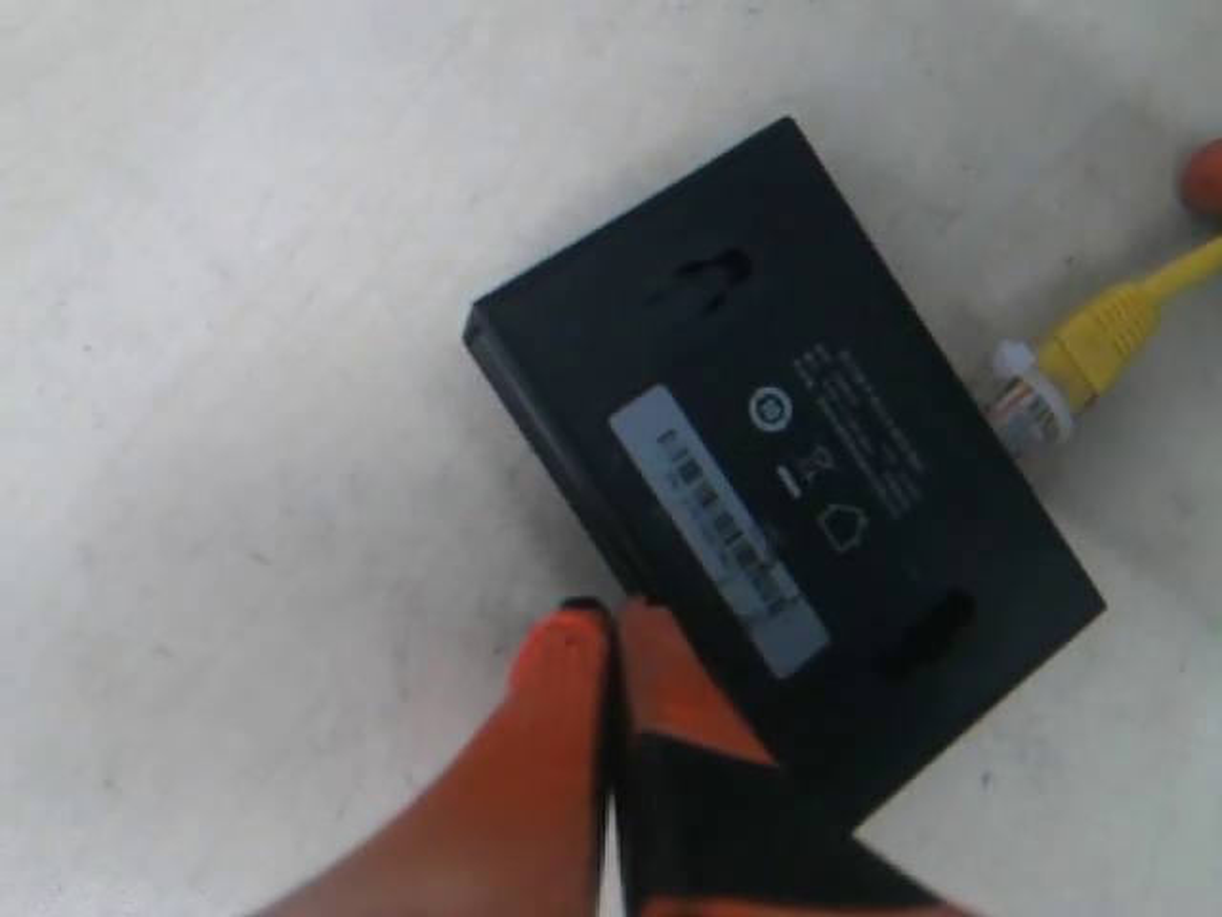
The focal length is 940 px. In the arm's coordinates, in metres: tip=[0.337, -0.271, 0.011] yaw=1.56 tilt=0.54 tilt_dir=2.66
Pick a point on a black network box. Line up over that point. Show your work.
Black network box: pixel (783, 461)
Spot straight below the gripper: (592, 652)
Error right in the image ≈ 0.018 m
Error up in the image ≈ 0.026 m
Image right, in the arm's axes = (cos(yaw), sin(yaw)) = (cos(1.56), sin(1.56)) = (0.011, 1.000)
Image up, in the arm's axes = (-sin(yaw), cos(yaw)) = (-1.000, 0.011)
Move = error right × image right + error up × image up = 0.018 × (0.011, 1.000) + 0.026 × (-1.000, 0.011) = (-0.026, 0.018) m
Target = tip + move = (0.337, -0.271) + (-0.026, 0.018) = (0.311, -0.253) m
Length of the move = √((-0.026)² + 0.018²) = 0.032 m
Lined up before moving (within 0.02 m)? 0.032 ≥ 0.02, so no
